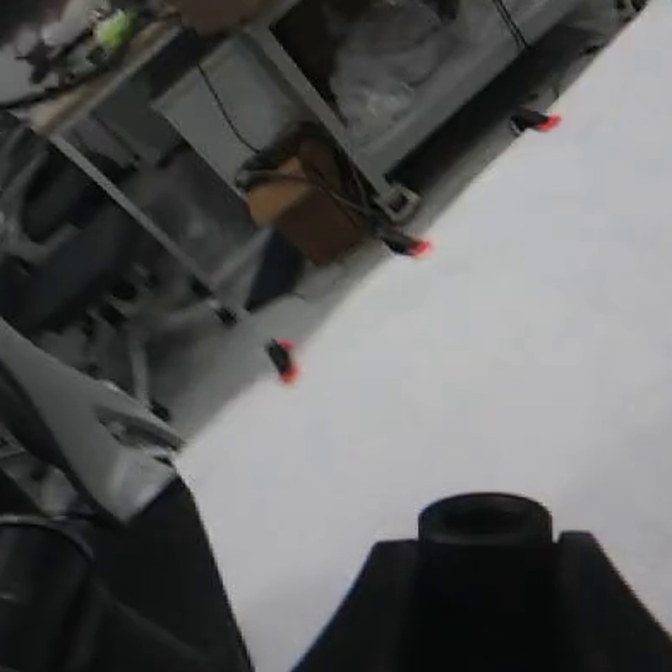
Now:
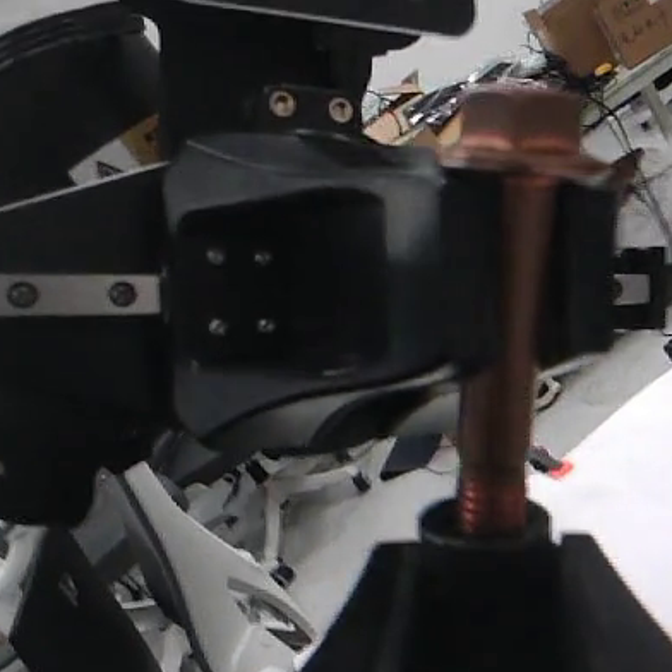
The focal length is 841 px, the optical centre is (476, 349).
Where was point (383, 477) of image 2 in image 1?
[247, 308]
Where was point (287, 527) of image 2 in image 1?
[154, 369]
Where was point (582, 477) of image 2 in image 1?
[440, 252]
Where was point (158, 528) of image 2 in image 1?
[11, 366]
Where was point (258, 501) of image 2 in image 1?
[119, 345]
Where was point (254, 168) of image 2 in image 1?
moved
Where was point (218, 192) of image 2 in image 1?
out of view
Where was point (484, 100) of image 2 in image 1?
moved
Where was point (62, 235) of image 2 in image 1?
moved
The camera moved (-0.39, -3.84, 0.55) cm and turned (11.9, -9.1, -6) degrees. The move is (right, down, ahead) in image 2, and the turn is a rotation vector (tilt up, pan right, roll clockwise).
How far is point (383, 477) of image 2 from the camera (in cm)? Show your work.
Match in image 1: (247, 308)
Lens distortion: small
With the camera's turn undone = (247, 308) rotated by (-11.9, 9.1, 6) degrees = (381, 466)
Disparity in y = 466 - 477 = -11 px
Pixels from centre = 466 - 349 = 117 px
Depth = (focal length * move down - pixels from centre * move ahead) / disparity = (841 * (-3.84) - 117 * 0.55) / (-11) = (-3229.44 - 64.35) / (-11) = -3293.79 / (-11) = 299.4 cm
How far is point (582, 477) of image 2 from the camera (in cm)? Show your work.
Match in image 1: (440, 252)
Lens distortion: small
With the camera's turn undone = (440, 252) rotated by (-11.9, 9.1, 6) degrees = (575, 431)
Disparity in y = 431 - 477 = -46 px
Pixels from centre = 431 - 349 = 82 px
Depth = (focal length * move down - pixels from centre * move ahead) / disparity = (841 * (-3.84) - 82 * 0.55) / (-46) = (-3229.44 - 45.1) / (-46) = -3274.54 / (-46) = 71.2 cm
